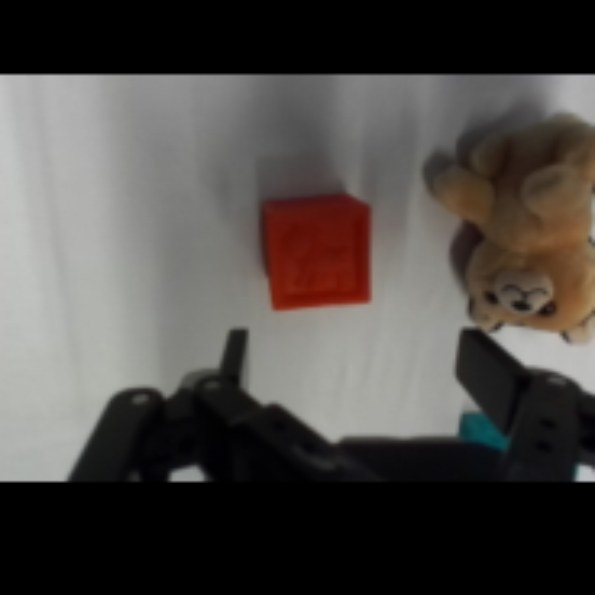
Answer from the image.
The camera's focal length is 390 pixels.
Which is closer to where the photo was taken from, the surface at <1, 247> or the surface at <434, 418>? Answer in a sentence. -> Of the surface at <1, 247> and the surface at <434, 418>, the one in front from the camera's view is the surface at <1, 247>.
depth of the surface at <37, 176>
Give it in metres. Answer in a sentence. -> The surface at <37, 176> lies at roughly 0.224 m from the camera.
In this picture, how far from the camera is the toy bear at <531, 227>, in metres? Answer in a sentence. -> In this image, the depth of the toy bear at <531, 227> is roughly 0.211 m.
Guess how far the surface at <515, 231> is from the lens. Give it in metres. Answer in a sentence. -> From the lens, the surface at <515, 231> is about 0.217 m away.
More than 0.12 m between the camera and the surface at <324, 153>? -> Yes
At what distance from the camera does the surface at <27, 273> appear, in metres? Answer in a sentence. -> From the lens, the surface at <27, 273> is about 0.243 m away.
